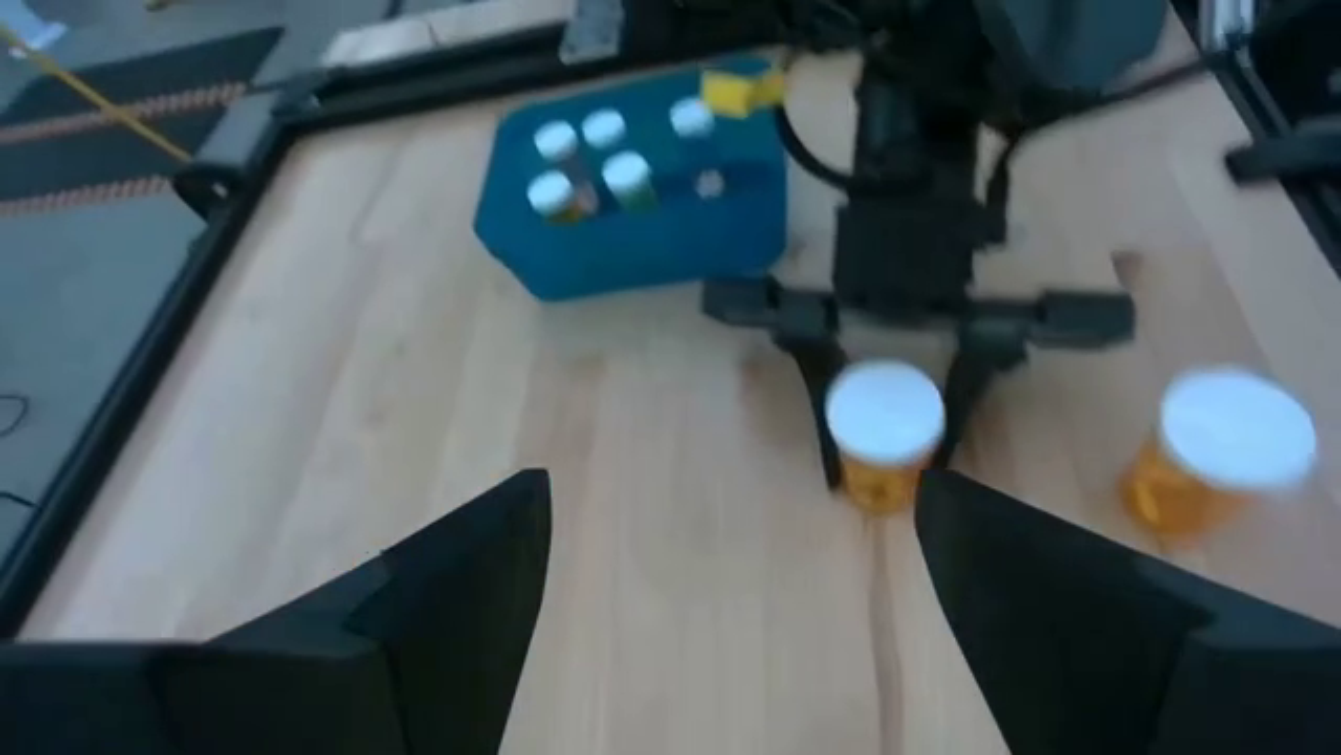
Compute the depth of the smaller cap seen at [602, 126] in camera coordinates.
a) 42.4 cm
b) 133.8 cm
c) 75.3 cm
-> a
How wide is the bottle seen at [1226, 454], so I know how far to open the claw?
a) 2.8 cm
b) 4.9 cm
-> b
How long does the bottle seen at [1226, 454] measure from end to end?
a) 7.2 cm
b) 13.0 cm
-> a
